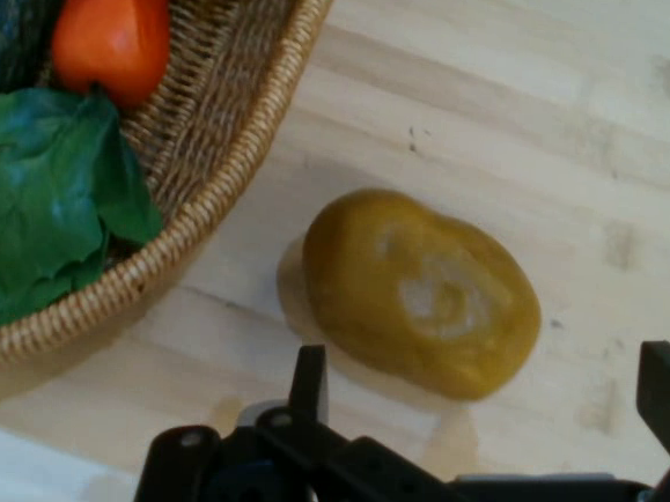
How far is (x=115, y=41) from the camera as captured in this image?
0.857ft

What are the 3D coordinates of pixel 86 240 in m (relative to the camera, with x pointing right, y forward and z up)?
(-0.087, 0.248, 0.004)

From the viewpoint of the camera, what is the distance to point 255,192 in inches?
11.73

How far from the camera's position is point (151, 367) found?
26.9cm

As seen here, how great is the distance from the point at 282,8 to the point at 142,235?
126 millimetres

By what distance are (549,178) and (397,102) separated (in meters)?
0.077

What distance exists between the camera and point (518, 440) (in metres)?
0.276

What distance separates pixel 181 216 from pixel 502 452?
15.6 cm

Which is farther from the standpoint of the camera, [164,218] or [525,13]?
[525,13]

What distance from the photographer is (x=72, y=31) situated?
0.261 meters

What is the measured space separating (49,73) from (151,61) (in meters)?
0.050

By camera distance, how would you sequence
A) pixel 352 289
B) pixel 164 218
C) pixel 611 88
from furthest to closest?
pixel 611 88, pixel 164 218, pixel 352 289

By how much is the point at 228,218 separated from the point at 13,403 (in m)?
0.105

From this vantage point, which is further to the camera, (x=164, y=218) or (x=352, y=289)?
(x=164, y=218)

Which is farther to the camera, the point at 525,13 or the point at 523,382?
the point at 525,13

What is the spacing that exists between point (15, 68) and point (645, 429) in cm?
28.1

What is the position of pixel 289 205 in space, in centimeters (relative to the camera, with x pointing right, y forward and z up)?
(-1.9, 29.8, 2.0)

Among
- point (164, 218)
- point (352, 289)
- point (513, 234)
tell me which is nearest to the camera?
point (352, 289)

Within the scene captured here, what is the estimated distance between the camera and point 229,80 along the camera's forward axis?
0.995ft

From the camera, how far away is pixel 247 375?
0.272 meters

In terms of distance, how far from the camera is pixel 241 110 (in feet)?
0.967

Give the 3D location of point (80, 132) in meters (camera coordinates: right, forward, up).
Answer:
(-0.092, 0.257, 0.043)

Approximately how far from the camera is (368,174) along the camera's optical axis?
1.008ft
